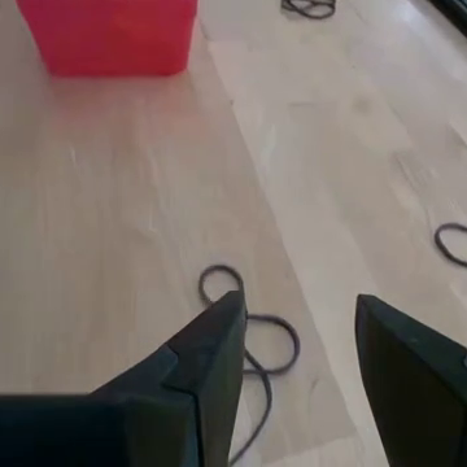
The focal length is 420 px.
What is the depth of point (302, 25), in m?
0.438
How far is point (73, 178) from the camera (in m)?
0.268
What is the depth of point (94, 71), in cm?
32.9
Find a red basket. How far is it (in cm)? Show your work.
Location: (104, 38)
Edges: (35, 38), (190, 38)
Size in pixels = 190 - 35 = 155 px
True size ≈ 11.0 cm
Depth = focal length · true size / size in pixels = 420 · 11.0 / 155 = 29.8 cm
